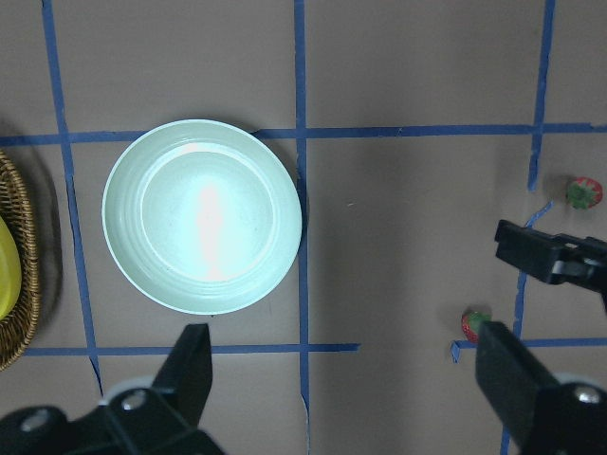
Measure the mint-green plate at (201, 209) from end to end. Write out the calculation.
Actual size: about 19.7 cm
Endpoints: (102, 217), (301, 217)
Size in pixels = 301 - 102 = 199 px
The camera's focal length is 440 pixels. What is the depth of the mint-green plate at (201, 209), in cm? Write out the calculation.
Distance from the camera = focal length * actual size / size in pixels = 440 * 19.7 / 199 = 43.6 cm
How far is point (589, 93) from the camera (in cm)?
43.9
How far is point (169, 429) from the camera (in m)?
0.083
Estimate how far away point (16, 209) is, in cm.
44.2
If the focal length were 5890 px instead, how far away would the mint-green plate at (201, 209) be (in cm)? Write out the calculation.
Distance from the camera = focal length * actual size / size in pixels = 5890 * 19.7 / 199 = 583.1 cm
